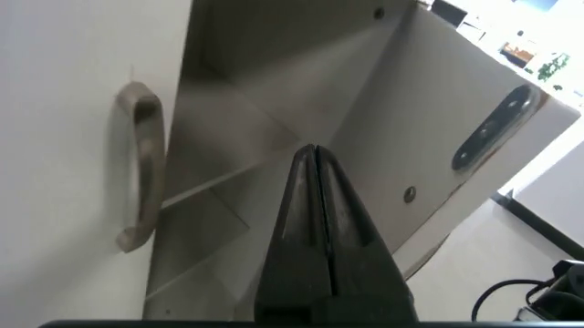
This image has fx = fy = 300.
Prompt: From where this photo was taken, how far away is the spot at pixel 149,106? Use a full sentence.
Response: The estimated depth of the spot at pixel 149,106 from the camera is 121 mm.

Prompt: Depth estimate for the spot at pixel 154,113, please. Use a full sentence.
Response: The spot at pixel 154,113 sits 124 mm from the camera.

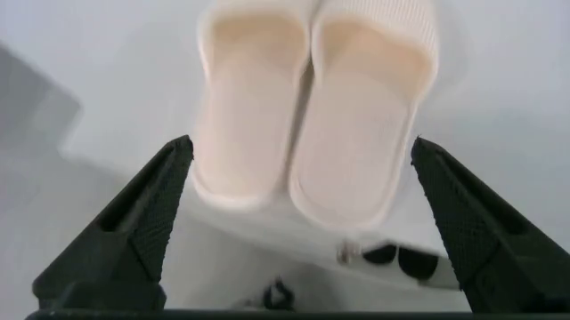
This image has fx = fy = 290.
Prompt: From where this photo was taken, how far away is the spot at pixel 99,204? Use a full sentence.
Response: The estimated depth of the spot at pixel 99,204 from the camera is 775 mm.

